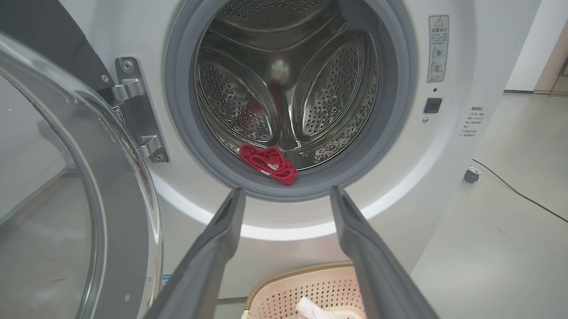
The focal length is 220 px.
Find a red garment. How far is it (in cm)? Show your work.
Position in the image: (267, 161)
Edges: (261, 172), (277, 148)
Size in the image = sqrt((277 - 261)**2 + (172 - 148)**2) = 29 px
True size ~ 5.3 cm
Depth = focal length * true size / size in the image = 220 * 5.3 / 29 = 40.2 cm
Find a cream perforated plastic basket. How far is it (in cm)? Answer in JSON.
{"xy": [324, 282], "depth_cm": 40.9}
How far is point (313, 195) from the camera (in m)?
0.34
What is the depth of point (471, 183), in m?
0.89
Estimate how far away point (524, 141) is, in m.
1.26
